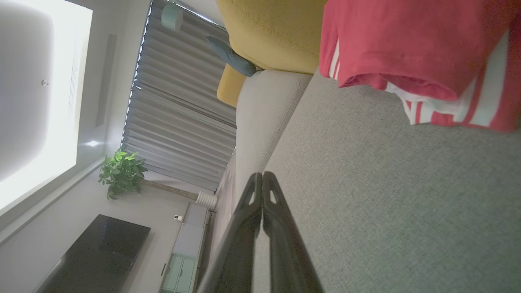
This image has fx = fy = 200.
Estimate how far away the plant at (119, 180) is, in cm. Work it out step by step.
Physical size: about 77.2 cm
Edge pixels: (114, 199), (128, 154)
Size in the image = sqrt((128 - 114)^2 + (199 - 154)^2) = 47 px
Distance from the camera = focal length * physical size / size in the image = 200 * 77.2 / 47 = 328.5 cm
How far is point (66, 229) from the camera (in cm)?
243.0
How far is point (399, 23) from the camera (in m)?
0.12
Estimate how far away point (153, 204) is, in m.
3.38
